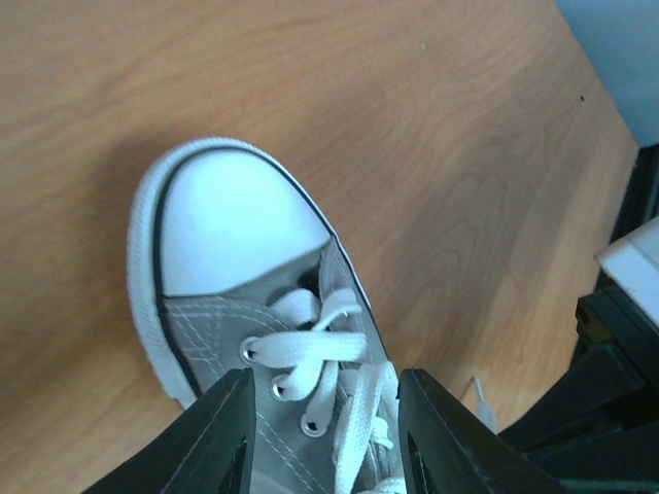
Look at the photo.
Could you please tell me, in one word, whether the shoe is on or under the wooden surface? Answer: On
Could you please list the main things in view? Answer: A sneaker with laces, a wooden surface, and black gripper fingers are in view.
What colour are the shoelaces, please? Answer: They are white.
Could you estimate how far the toe cap near (227,221) is from the camera, in centimetres? Use a full sentence. Answer: The estimated depth of the toe cap near (227,221) from the camera is 13.8 centimetres.
